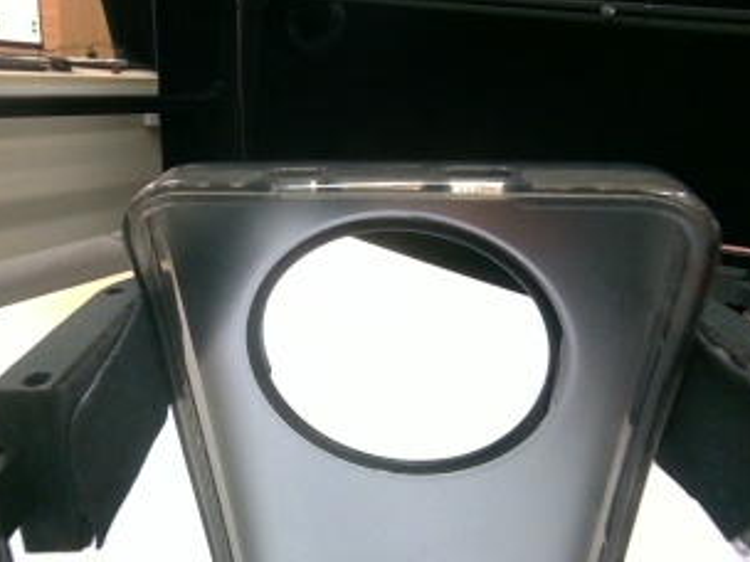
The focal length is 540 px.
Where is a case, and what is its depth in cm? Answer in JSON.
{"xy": [598, 232], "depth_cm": 6.8}
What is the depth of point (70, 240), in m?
1.655
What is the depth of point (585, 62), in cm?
112.6
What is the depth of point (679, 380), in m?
0.073
